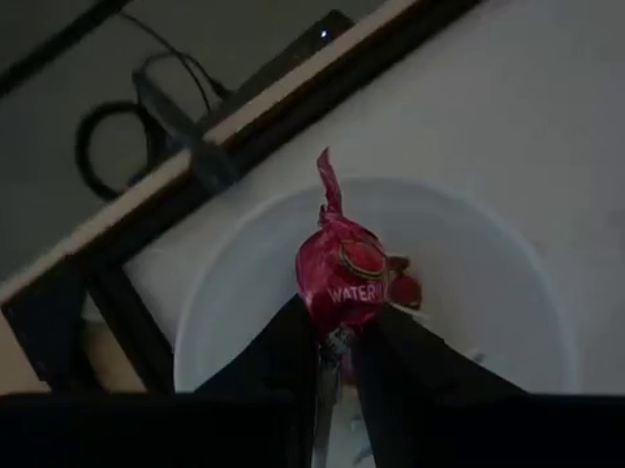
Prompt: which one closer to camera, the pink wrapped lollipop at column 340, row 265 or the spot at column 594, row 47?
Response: pink wrapped lollipop at column 340, row 265

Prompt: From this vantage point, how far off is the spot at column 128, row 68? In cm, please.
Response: 127.9

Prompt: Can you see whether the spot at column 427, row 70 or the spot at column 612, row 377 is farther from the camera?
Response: spot at column 427, row 70

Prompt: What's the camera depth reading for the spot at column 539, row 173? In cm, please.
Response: 27.2

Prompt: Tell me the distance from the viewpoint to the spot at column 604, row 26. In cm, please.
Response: 28.2

